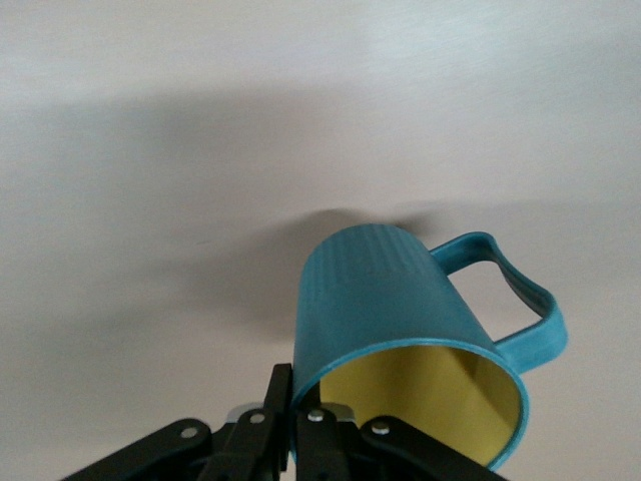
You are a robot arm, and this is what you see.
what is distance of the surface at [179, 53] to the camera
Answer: It's 211 mm away.
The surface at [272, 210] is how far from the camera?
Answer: Roughly 246 mm from the viewpoint.
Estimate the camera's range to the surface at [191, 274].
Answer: Maybe 264 mm.
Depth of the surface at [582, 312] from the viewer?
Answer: Roughly 272 mm.
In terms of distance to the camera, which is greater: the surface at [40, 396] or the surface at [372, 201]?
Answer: The surface at [40, 396] sits farther back.
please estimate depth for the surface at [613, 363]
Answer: Maybe 290 mm.
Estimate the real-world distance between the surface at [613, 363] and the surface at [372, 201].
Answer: About 226 mm apart.
